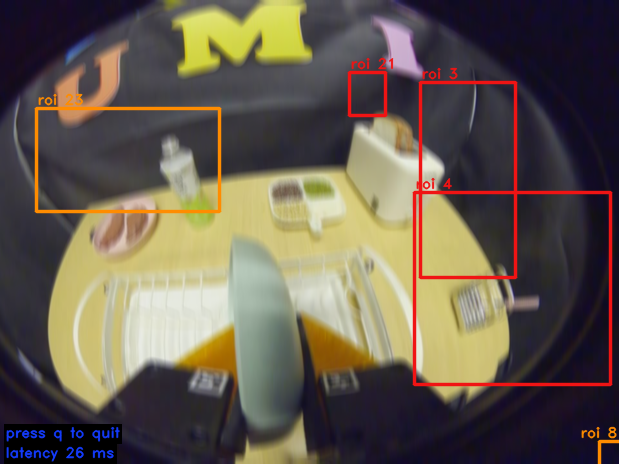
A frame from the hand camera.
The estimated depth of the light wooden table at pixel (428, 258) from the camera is 415 millimetres.
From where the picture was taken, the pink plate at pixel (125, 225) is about 366 millimetres away.
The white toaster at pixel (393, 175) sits 358 millimetres from the camera.
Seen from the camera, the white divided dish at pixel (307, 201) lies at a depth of 477 millimetres.
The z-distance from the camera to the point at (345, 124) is 538 millimetres.
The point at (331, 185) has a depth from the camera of 531 millimetres.
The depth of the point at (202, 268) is 332 millimetres.
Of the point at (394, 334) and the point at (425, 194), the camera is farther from the point at (425, 194).
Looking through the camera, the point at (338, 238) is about 424 millimetres away.
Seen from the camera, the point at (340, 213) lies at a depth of 465 millimetres.
